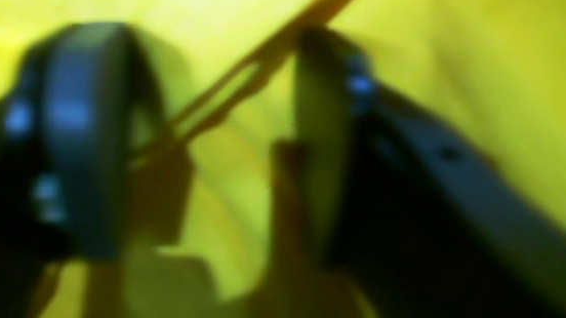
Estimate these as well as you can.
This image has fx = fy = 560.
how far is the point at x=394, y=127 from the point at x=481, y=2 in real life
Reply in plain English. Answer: The 3D distance between the point at x=481, y=2 and the point at x=394, y=127 comes to 1.9 in.
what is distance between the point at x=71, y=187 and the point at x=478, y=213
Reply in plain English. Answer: A string stretched from the point at x=71, y=187 to the point at x=478, y=213 would measure 2.2 in.
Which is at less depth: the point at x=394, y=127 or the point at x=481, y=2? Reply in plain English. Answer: When the point at x=394, y=127 and the point at x=481, y=2 are compared by distance to the camera, the closer is the point at x=394, y=127.
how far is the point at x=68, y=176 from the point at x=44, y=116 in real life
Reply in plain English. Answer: As the crow flies, the point at x=44, y=116 to the point at x=68, y=176 is 0.4 in.
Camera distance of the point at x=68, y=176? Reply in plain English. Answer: Looking through the camera, the point at x=68, y=176 is about 3.2 in away.
